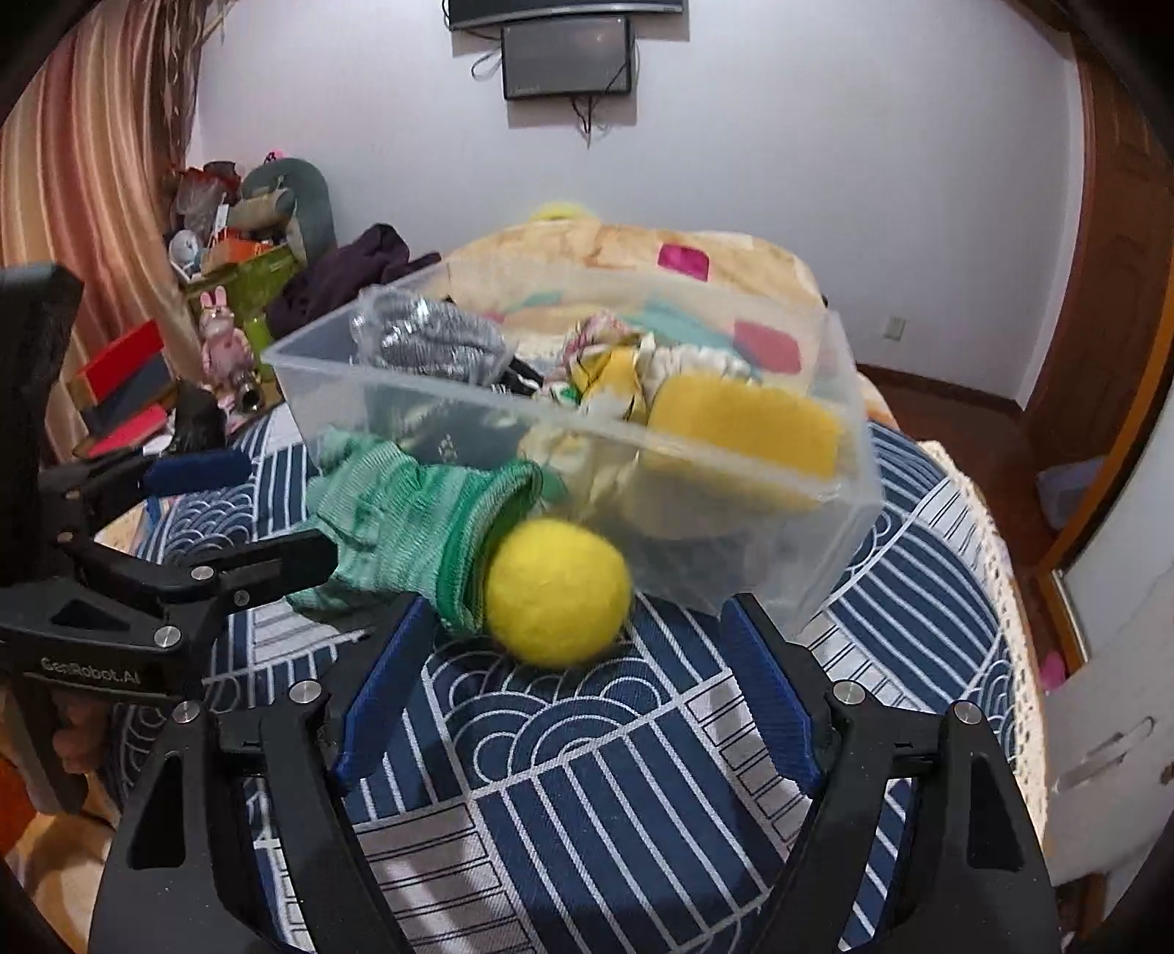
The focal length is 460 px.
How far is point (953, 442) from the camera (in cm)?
122.0
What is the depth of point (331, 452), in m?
0.167
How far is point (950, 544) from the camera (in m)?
0.156
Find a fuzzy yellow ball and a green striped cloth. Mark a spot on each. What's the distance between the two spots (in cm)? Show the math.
Fuzzy yellow ball: pixel (556, 581), depth ≈ 12.6 cm
Green striped cloth: pixel (405, 525), depth ≈ 13.9 cm
Difference across the image ≈ 5.1 cm
Depth difference = 13.9 - 12.6 = 1.3 cm
Distance = sqrt(difference across the image^2 + depth difference^2) = sqrt(5.1^2 + 1.3^2) = 5.3 cm
